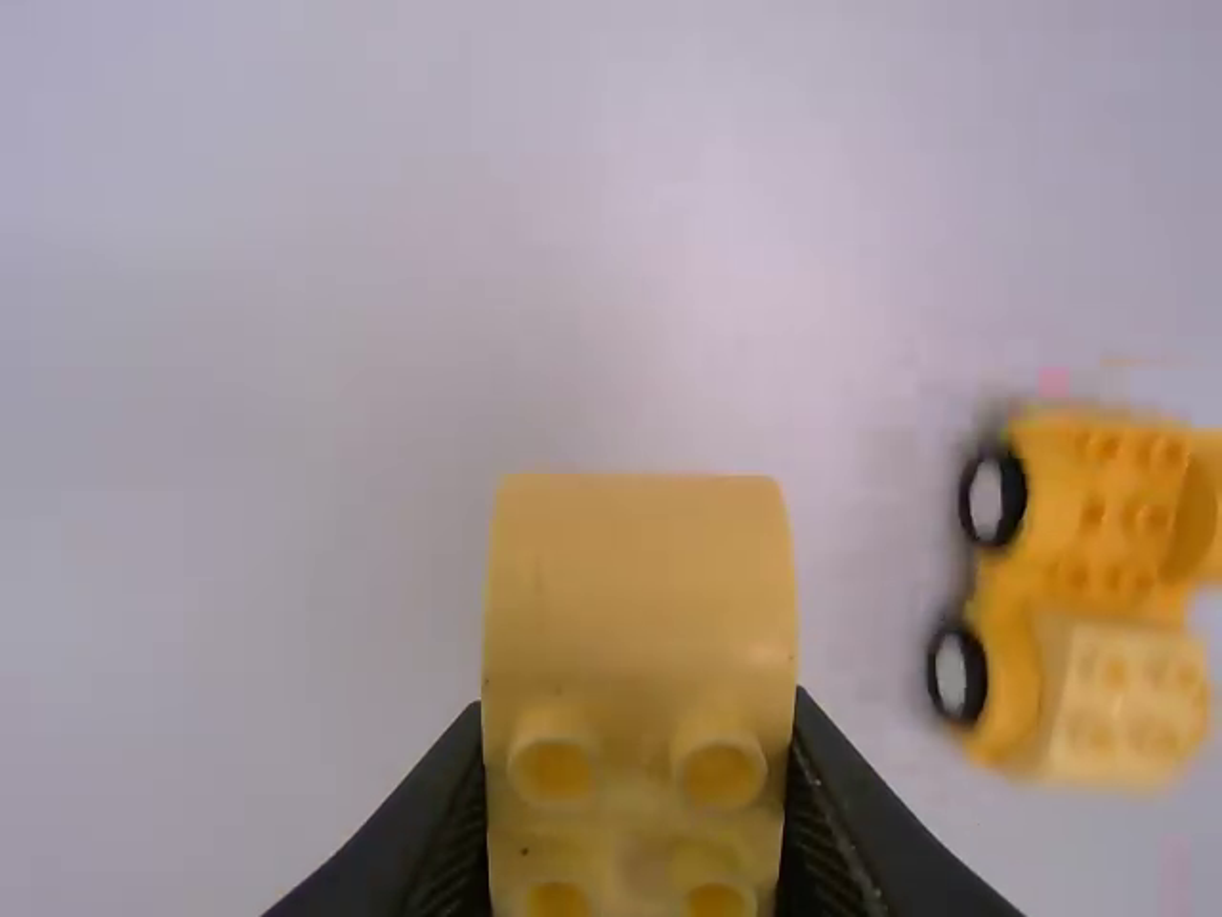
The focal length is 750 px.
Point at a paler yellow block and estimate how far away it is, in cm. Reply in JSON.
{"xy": [1125, 698], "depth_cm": 17.0}
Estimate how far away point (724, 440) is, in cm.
19.8
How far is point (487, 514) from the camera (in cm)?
20.1
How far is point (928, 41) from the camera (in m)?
0.181
